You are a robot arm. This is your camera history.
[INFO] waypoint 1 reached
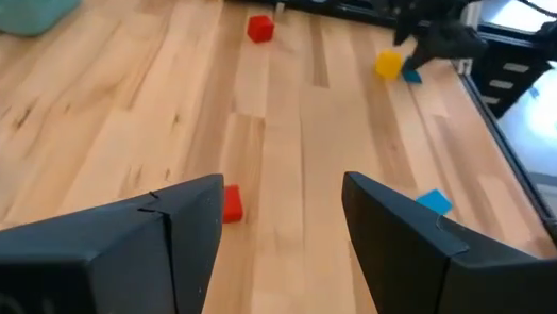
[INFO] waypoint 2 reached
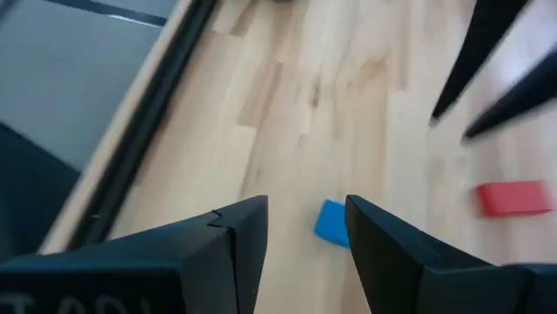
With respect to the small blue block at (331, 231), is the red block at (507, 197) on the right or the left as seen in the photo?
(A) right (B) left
(A)
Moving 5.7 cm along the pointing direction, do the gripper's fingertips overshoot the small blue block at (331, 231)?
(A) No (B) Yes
(A)
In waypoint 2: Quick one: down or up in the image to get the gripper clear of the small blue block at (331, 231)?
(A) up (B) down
(A)
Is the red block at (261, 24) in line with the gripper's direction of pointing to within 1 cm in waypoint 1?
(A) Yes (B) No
(B)
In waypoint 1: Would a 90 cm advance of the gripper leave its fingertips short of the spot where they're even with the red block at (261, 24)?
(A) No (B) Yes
(A)
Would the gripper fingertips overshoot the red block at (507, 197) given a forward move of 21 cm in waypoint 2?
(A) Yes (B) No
(A)
